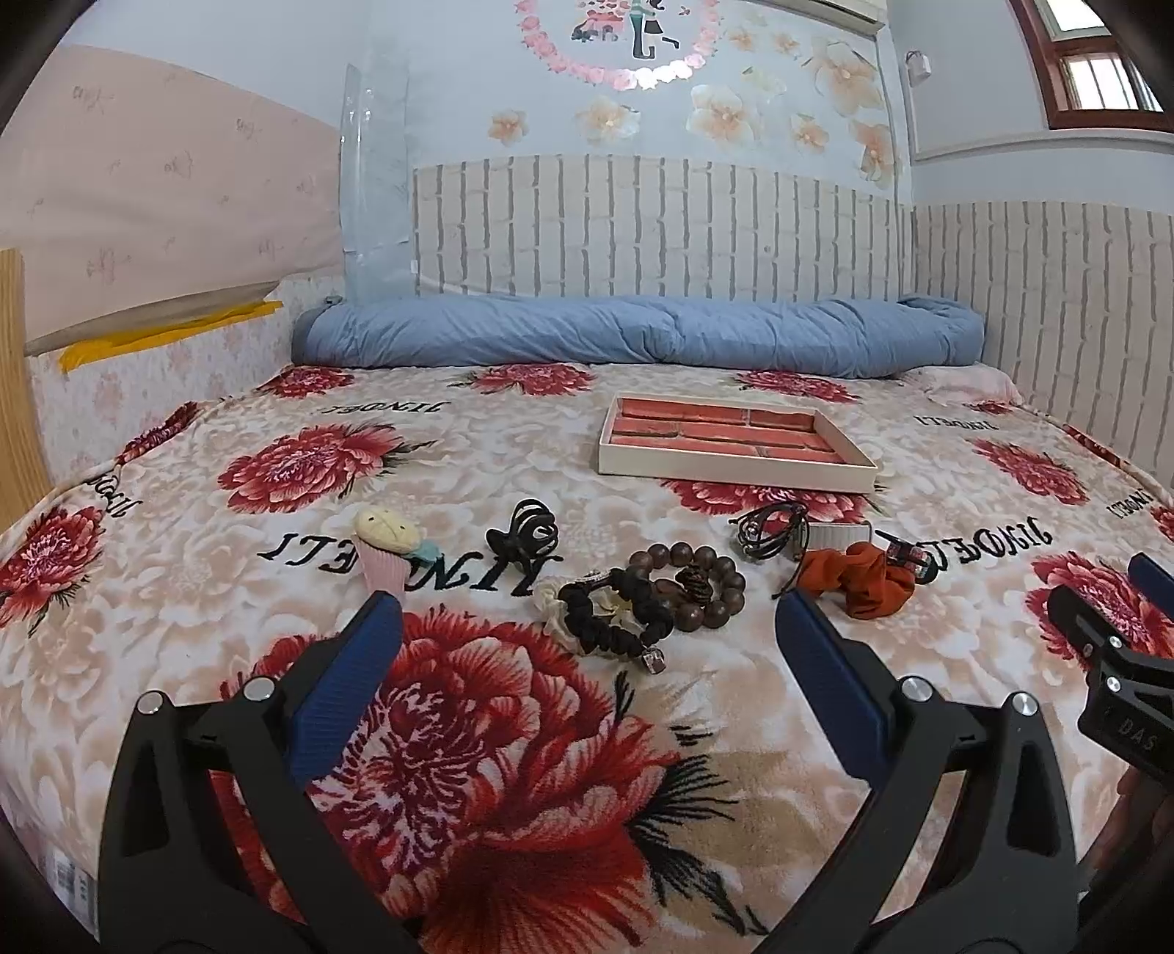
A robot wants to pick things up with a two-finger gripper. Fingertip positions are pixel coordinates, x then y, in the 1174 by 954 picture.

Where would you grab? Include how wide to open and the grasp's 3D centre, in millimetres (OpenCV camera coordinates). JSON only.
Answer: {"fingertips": [[473, 542], [570, 538]], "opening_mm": 78, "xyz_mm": [-52, 58, 359]}

